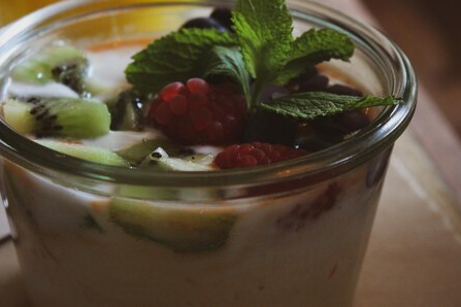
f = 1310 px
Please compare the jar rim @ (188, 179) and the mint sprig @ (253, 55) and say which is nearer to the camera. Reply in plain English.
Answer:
The jar rim is closer to the camera.
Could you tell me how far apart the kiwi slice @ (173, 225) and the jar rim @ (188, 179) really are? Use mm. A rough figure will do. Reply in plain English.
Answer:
~12 millimeters
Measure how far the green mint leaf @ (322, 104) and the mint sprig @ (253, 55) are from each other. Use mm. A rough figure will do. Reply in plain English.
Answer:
Just about 22 millimeters.
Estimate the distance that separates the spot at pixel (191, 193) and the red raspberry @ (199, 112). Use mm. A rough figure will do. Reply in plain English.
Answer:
Approximately 32 millimeters.
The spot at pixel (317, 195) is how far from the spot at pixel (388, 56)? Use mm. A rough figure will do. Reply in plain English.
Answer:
Close to 53 millimeters.
